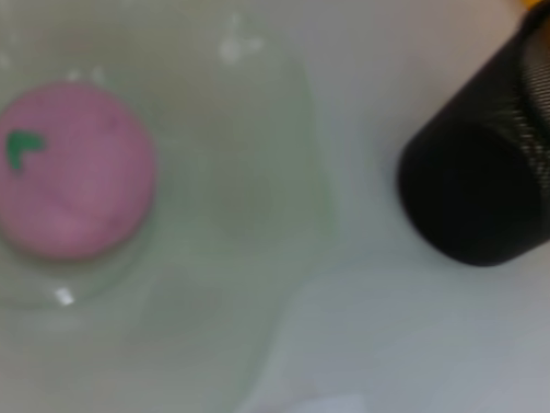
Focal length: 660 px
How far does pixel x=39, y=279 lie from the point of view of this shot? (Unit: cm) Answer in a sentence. Pixel x=39, y=279 is at a depth of 26.7 cm.
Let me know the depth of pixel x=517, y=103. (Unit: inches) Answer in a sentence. Relative to the camera, pixel x=517, y=103 sits at a depth of 9.4 in.
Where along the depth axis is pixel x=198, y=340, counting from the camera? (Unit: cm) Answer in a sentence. Looking through the camera, pixel x=198, y=340 is about 27.6 cm away.
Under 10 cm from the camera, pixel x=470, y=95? Nope.
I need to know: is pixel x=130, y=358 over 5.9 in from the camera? Yep.
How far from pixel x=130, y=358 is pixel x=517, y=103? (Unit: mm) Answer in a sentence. Pixel x=517, y=103 and pixel x=130, y=358 are 176 mm apart.
